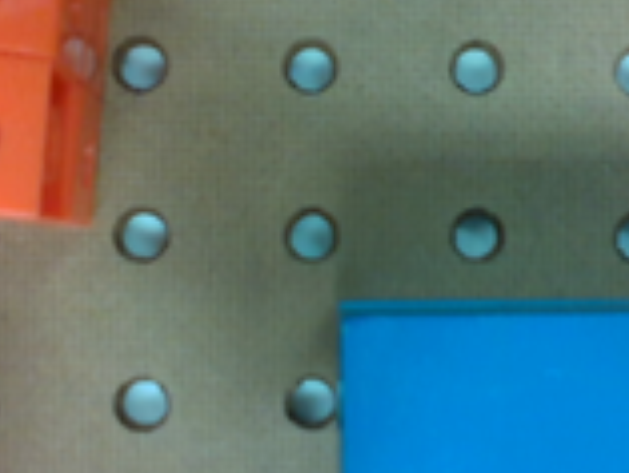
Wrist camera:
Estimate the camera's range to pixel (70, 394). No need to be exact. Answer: 185mm.
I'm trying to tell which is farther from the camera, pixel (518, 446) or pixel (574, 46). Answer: Pixel (574, 46), I'd say.
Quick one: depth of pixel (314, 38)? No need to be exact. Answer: I'd say 186mm.
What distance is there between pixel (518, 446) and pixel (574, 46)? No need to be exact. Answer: Roughly 65mm.
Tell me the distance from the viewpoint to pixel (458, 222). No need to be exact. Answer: 187mm or so.
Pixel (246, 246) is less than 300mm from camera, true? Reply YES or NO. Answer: YES.
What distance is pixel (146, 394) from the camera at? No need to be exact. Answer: The depth is 187mm.
